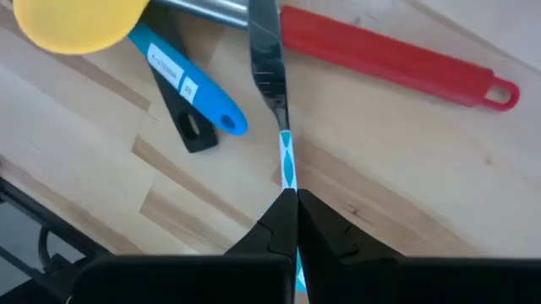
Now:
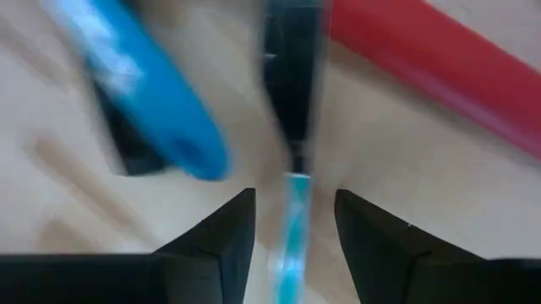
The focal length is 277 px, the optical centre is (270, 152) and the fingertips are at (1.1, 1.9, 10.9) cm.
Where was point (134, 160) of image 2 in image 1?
[196, 141]
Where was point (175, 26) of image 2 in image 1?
[207, 60]
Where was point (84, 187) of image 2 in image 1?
[164, 170]
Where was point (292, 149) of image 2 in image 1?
[276, 116]
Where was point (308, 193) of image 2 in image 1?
[290, 140]
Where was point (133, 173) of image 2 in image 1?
[193, 151]
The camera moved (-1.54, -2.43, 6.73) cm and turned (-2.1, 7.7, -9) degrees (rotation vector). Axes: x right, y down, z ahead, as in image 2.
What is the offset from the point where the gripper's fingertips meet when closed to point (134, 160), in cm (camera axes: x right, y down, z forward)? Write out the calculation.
Match in image 1: (196, 141)
Lens distortion: small
With the camera's turn undone = (196, 141) rotated by (2.1, -7.7, 9) degrees = (158, 115)
Parallax in y = 115 − 160 = -45 px
Pixels from centre = 115 − 152 = -37 px
Depth = (focal length × move down − pixels from centre × move ahead) ÷ parallax = (277 × (-2.43) − (-37) × 6.73) ÷ (-45) = (-673.11 − (-249.01)) ÷ (-45) = -424.1 ÷ (-45) = 9.4 cm
Right of the camera = (x − centre x) × depth ÷ focal length = (134 − 270) × 9.4 ÷ 277 = -4.6 cm
Down from the camera = (y − centre y) × depth ÷ focal length = (160 − 152) × 9.4 ÷ 277 = 0.3 cm
Offset = (right, down, depth) − fingertips = (-4.6, 0.3, 9.4) − (1.1, 1.9, 10.9) = (-5.7, -1.6, -1.5) cm
Between the fingers? no
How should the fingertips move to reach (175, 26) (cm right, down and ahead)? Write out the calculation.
Match in image 1: (207, 60)
Lens distortion: small, but the point shifts too little to triangulate reliably
Estimated depth ≈ 10.1 cm
Right of the camera = (x − centre x) × depth ÷ focal length = (175 − 270) × 10.1 ÷ 277 = -3.5 cm
Down from the camera = (y − centre y) × depth ÷ focal length = (26 − 152) × 10.1 ÷ 277 = -4.6 cm
Offset = (right, down, depth) − fingertips = (-3.5, -4.6, 10.1) − (1.1, 1.9, 10.9) = (-4.6, -6.5, -0.8) cm
Between the fingers? no
